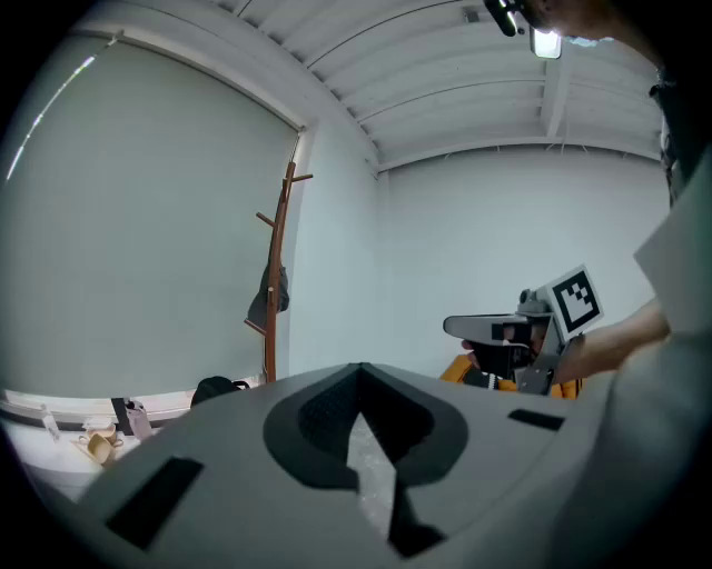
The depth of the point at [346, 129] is 1.20 meters.
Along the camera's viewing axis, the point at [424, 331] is 1.40 meters out.
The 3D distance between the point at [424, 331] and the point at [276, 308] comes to 1.27 meters.
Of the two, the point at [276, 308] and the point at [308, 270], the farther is the point at [308, 270].
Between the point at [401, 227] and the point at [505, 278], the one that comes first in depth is the point at [505, 278].
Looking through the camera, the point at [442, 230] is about 1.38 meters away.
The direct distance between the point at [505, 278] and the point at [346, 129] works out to 1.88 meters.
